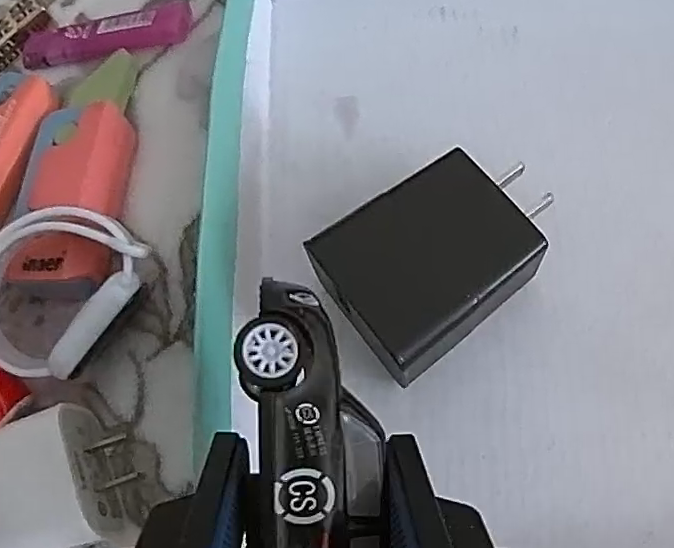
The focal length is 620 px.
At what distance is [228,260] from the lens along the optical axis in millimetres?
175

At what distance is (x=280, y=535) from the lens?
0.10m

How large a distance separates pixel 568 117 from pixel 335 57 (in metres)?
0.09

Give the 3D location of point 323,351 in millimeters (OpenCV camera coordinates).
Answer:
(-2, 14, 110)

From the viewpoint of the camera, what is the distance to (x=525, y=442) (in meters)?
0.16

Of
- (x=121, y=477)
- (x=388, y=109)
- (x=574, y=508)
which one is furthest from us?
(x=388, y=109)

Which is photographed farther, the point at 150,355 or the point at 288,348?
the point at 150,355

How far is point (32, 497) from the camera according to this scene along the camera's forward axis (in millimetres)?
154

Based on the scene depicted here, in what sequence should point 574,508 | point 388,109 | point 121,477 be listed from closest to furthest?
1. point 574,508
2. point 121,477
3. point 388,109

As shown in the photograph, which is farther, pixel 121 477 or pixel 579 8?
pixel 579 8

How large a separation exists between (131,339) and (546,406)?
13.0 cm

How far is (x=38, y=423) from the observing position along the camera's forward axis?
0.535ft

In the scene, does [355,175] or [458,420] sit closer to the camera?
[458,420]

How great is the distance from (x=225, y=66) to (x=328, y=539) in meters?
0.15

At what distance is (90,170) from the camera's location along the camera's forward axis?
19.6cm

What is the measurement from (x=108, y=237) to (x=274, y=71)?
90 mm

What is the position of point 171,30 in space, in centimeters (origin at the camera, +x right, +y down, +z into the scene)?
(-6.5, -9.8, 22.5)

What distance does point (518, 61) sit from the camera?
0.659ft

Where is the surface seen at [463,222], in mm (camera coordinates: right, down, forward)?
(33, -13, 156)

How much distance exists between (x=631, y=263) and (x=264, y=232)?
0.12 m

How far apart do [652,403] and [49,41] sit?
271 mm

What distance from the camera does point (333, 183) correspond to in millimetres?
197

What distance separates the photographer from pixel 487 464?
0.16 m
